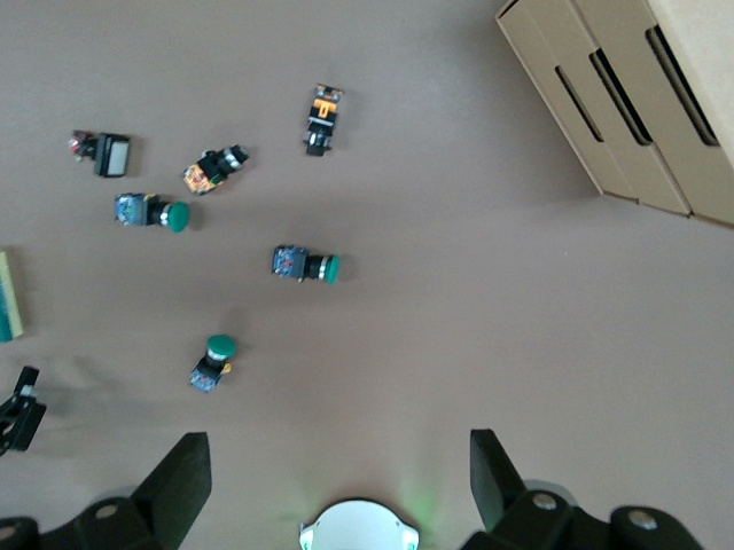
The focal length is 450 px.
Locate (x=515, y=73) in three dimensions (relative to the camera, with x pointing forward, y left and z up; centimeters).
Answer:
(49.9, -16.5, 23.0)

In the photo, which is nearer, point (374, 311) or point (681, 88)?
point (681, 88)

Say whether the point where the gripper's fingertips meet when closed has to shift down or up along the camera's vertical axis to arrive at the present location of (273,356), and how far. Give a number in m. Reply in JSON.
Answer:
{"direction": "down", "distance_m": 0.052}

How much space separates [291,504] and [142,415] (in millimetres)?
268

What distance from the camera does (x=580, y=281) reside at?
0.57 meters

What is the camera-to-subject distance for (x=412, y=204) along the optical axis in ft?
1.80

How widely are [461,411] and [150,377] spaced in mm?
450

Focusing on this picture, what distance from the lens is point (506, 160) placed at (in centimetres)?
52.9

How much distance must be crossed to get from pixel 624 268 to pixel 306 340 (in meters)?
0.43

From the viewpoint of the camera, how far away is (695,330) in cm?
58.6

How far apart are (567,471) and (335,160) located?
1.849 feet

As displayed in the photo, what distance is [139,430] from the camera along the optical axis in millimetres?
665

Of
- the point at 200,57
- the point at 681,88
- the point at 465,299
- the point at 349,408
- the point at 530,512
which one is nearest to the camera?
the point at 530,512

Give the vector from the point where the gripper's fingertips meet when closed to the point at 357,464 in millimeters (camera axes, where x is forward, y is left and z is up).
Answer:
(507, 8, -225)

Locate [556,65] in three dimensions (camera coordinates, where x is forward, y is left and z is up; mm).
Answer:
(425, -181, 204)

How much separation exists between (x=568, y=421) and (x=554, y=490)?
0.413 feet

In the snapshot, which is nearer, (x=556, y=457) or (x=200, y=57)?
(x=200, y=57)

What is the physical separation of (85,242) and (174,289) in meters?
0.13

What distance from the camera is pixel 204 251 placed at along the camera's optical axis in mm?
575

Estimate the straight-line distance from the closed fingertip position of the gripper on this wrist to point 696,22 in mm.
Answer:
307

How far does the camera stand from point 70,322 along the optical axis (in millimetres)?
612

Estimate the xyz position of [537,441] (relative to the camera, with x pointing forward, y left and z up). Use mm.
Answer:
(648, -246, -242)

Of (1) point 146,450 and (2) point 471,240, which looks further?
(1) point 146,450

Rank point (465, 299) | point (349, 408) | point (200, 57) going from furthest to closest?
point (349, 408) > point (465, 299) > point (200, 57)

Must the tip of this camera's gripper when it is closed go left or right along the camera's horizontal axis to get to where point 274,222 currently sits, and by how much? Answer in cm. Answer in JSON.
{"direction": "left", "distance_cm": 10.9}

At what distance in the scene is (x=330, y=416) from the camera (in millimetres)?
647

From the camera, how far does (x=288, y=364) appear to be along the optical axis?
62.3 cm
